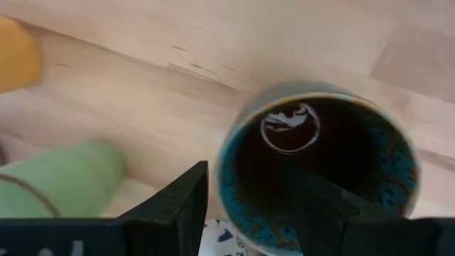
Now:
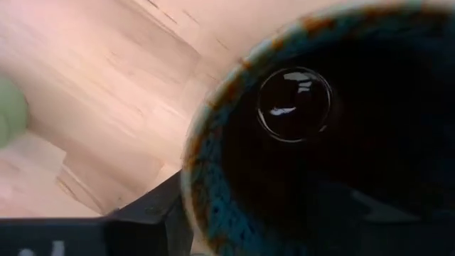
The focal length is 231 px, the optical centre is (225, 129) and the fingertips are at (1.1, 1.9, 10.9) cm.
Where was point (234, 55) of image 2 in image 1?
[263, 85]
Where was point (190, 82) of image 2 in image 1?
[232, 111]
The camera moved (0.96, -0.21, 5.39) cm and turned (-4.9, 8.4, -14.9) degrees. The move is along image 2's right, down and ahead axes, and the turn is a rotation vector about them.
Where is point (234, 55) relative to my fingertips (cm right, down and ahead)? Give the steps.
Match in image 1: (263, 85)
Lens distortion: small
Corrected for the turn = (263, 85) rotated by (4.9, -8.4, 14.9) degrees = (242, 72)
Shift in y = 72 - 55 = 17 px
Pixels from centre = 72 - 129 = -57 px
Depth = (focal length * move down - pixels from centre * move ahead) / shift = (231 * (-0.21) - (-57) * 5.39) / 17 = (-48.51 - (-307.23)) / 17 = 258.72 / 17 = 15.2 cm
Right of the camera = (x - centre x) * depth / focal length = (234 - 225) * 15.2 / 231 = 0.6 cm
Down from the camera = (y - centre y) * depth / focal length = (55 - 129) * 15.2 / 231 = -4.9 cm
From the fingertips = (right, down, depth) - fingertips = (0.6, -4.9, 15.2) - (1.1, 1.9, 10.9) = (-0.5, -6.8, 4.3) cm
Between the fingers? no
